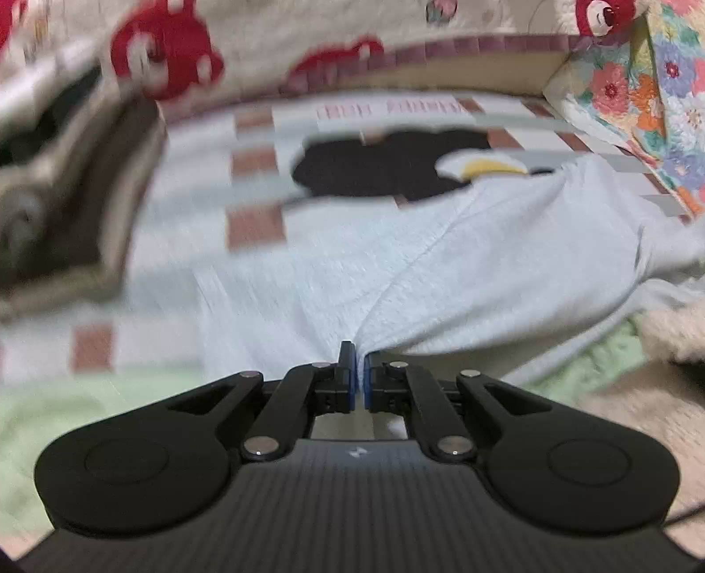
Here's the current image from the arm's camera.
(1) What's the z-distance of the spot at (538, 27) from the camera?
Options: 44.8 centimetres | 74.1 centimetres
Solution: 44.8 centimetres
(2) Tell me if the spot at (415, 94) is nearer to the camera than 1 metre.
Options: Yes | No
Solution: Yes
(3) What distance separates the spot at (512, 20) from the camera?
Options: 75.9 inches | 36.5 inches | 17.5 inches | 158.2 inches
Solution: 17.5 inches
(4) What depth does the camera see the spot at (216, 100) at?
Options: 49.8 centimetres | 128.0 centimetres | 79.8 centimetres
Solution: 49.8 centimetres
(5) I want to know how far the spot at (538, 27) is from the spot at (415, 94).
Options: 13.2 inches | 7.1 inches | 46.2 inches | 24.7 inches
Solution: 13.2 inches
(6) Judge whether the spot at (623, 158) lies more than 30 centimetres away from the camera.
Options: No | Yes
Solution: Yes
